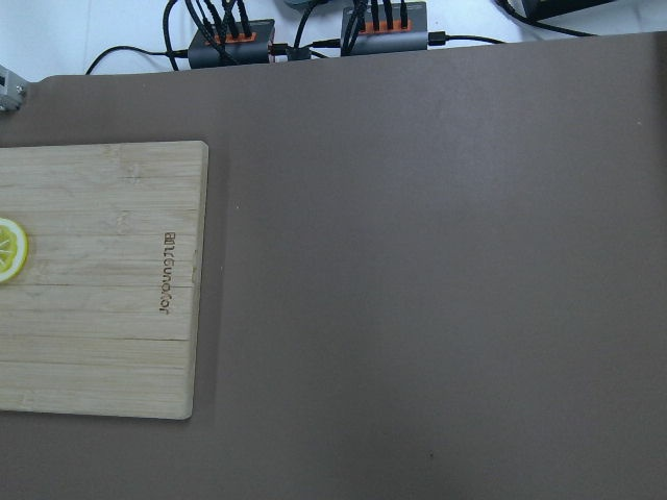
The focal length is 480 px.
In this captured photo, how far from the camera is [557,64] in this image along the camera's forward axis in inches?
16.09

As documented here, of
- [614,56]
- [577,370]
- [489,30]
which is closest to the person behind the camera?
[577,370]

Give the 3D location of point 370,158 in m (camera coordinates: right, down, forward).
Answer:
(0.031, -0.078, 0.418)

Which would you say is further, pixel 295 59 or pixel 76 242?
pixel 295 59

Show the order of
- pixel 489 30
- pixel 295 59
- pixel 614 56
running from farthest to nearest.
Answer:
pixel 489 30 → pixel 295 59 → pixel 614 56

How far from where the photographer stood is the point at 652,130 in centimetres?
38.9

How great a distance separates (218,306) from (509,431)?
0.255 m

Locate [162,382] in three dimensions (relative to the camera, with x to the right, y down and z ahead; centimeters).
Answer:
(-14.2, 11.1, 39.7)

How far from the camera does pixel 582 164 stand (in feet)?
1.289

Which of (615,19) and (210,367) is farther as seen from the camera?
(615,19)

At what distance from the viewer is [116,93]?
0.461m

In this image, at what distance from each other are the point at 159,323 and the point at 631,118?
0.425 metres

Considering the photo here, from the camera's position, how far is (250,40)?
528mm

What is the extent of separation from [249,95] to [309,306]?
0.202m

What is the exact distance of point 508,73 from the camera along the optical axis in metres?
0.413

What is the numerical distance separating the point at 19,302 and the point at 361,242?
0.307 m

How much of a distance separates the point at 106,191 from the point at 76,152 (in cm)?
5.0

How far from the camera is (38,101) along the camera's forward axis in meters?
0.470

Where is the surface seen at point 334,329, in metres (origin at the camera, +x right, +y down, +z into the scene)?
(-0.001, 0.067, 0.400)

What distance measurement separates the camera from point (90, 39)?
0.599 metres

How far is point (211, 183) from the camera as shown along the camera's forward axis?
17.11 inches

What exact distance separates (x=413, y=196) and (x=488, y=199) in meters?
0.061

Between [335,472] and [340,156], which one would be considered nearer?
[335,472]
